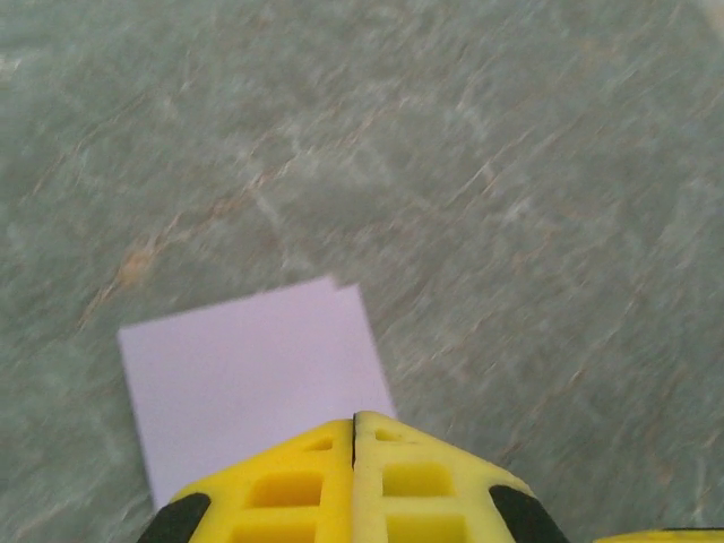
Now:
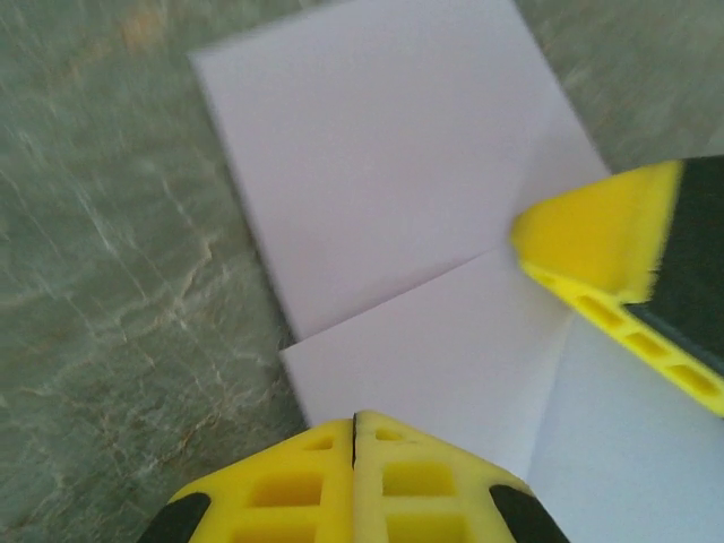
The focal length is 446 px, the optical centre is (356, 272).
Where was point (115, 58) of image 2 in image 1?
[116, 298]
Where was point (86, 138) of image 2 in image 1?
[96, 370]
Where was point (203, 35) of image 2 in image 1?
[182, 260]
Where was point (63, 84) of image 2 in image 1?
[79, 329]
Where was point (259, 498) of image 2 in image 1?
on the gripper
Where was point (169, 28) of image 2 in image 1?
[155, 261]
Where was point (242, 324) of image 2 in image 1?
hidden
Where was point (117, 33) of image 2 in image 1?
[116, 276]
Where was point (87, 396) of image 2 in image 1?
out of view
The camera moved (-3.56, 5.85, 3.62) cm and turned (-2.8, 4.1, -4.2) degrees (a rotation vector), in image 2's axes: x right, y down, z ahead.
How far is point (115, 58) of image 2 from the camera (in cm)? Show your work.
Match in image 1: (116, 298)
Lens distortion: small
Corrected for the turn = (116, 298) rotated by (2.8, -4.1, 4.2) degrees = (73, 257)
Parallax in y = 257 - 58 = 199 px
Pixels from centre = 257 - 272 = -15 px
Depth = (focal length * move down - pixels from centre * move ahead) / parallax = (446 * 5.85 - (-15) * 3.62) / 199 = (2609.1 - (-54.3)) / 199 = 2663.4 / 199 = 13.4 cm
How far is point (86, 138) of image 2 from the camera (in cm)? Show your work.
Match in image 1: (96, 370)
Lens distortion: small
Corrected for the turn = (96, 370) rotated by (2.8, -4.1, 4.2) degrees = (48, 330)
Parallax in y = 330 - 138 = 192 px
Pixels from centre = 330 - 272 = 58 px
Depth = (focal length * move down - pixels from centre * move ahead) / parallax = (446 * 5.85 - 58 * 3.62) / 192 = (2609.1 - 209.96) / 192 = 2399.14 / 192 = 12.5 cm
